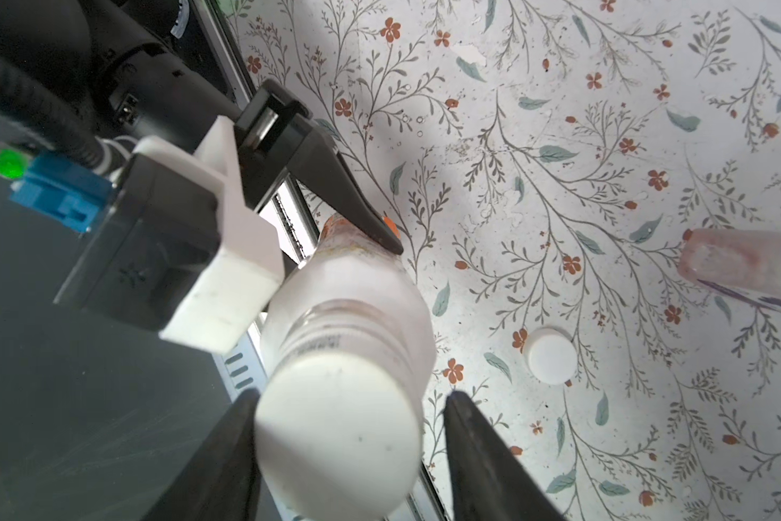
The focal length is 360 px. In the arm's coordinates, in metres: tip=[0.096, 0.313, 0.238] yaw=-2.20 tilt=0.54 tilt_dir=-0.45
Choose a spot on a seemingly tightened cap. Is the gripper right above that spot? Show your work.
Seemingly tightened cap: at (338, 436)
Spot straight below the gripper: (356, 414)
Error right in the picture ≈ -0.002 m
Error up in the picture ≈ 0.002 m
Picture right, in the arm's axes = (cos(yaw), sin(yaw)) = (cos(-2.20), sin(-2.20)) = (-0.589, -0.808)
Picture up, in the arm's axes = (-sin(yaw), cos(yaw)) = (0.808, -0.589)
Move = error right × picture right + error up × picture up = -0.002 × (-0.589, -0.808) + 0.002 × (0.808, -0.589) = (0.003, 0.000) m
Target = tip + move = (0.096, 0.313) + (0.003, 0.000) = (0.099, 0.313) m
Length of the move = √(0.003² + 0.000²) = 0.003 m
Lined up (within 0.02 m)? 0.003 < 0.02, so yes
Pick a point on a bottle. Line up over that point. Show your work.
Bottle: at (346, 311)
Spot straight below the gripper: (356, 414)
Error right in the picture ≈ -0.003 m
Error up in the picture ≈ 0.025 m
Picture right, in the arm's axes = (cos(yaw), sin(yaw)) = (cos(-2.20), sin(-2.20)) = (-0.589, -0.808)
Picture up, in the arm's axes = (-sin(yaw), cos(yaw)) = (0.808, -0.589)
Move = error right × picture right + error up × picture up = -0.003 × (-0.589, -0.808) + 0.025 × (0.808, -0.589) = (0.022, -0.012) m
Target = tip + move = (0.096, 0.313) + (0.022, -0.012) = (0.118, 0.301) m
Length of the move = √(0.022² + (-0.012)²) = 0.025 m
Lined up already (within 0.02 m)? 0.025 ≥ 0.02, so no
